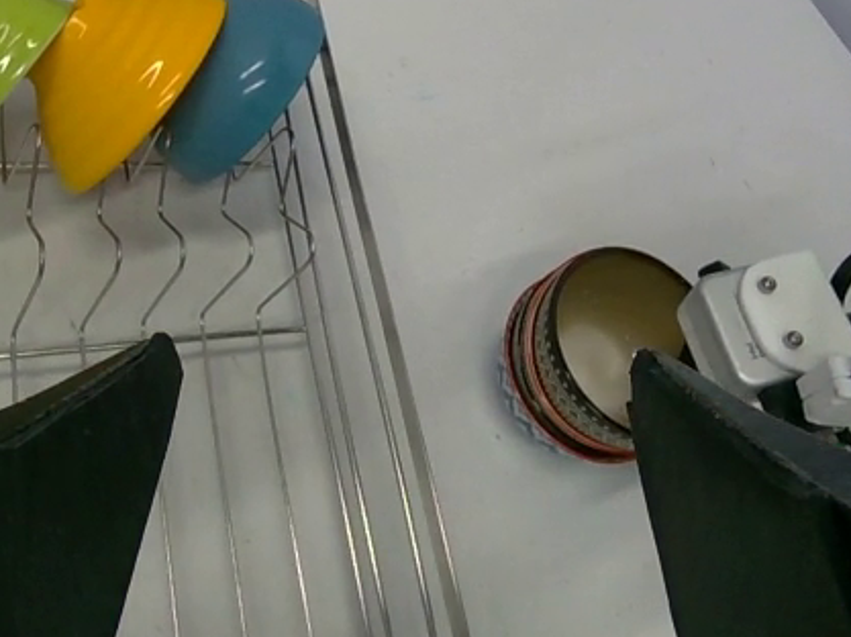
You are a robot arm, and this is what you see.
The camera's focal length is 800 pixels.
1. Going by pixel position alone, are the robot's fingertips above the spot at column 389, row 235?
No.
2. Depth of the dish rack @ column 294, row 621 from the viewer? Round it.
Along the camera's viewing axis, the dish rack is 40 centimetres out.
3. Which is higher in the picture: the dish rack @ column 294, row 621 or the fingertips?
In the picture, the fingertips appear higher than the dish rack @ column 294, row 621.
